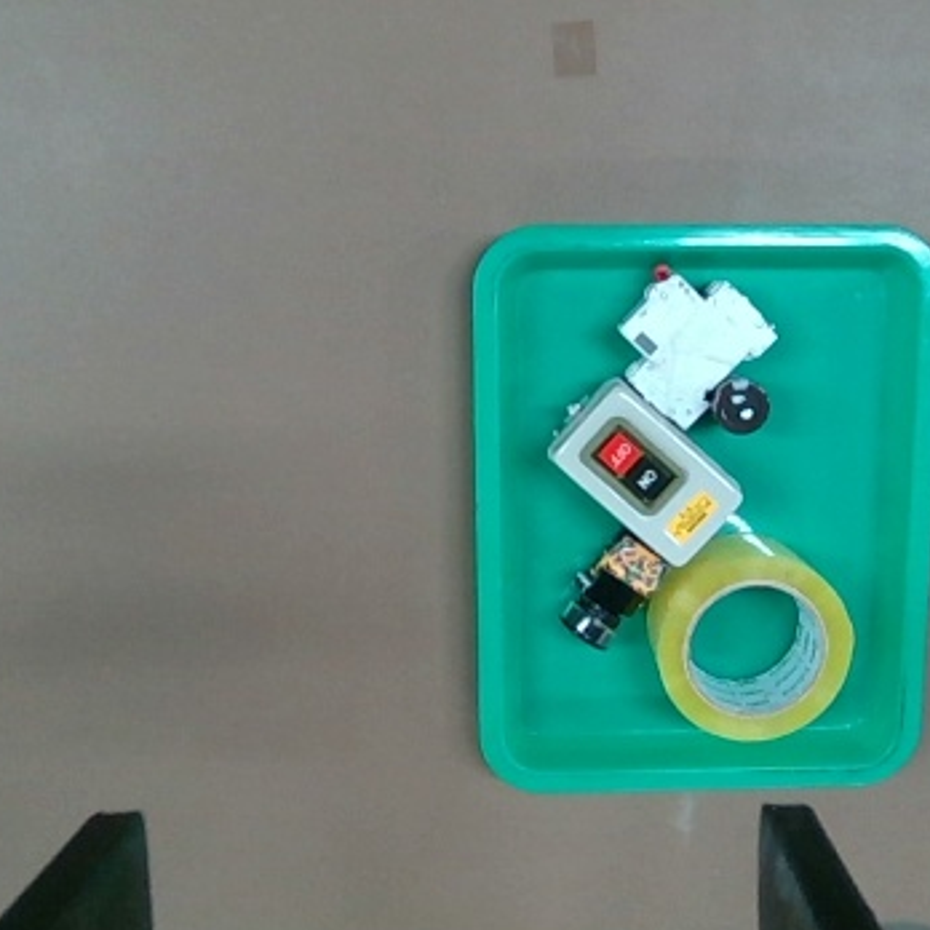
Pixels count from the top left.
Along the approach direction, how far must the gripper still advance to reach the green tray @ column 519, row 559?
A) 18 inches
B) 32 inches
C) 59 inches
A)
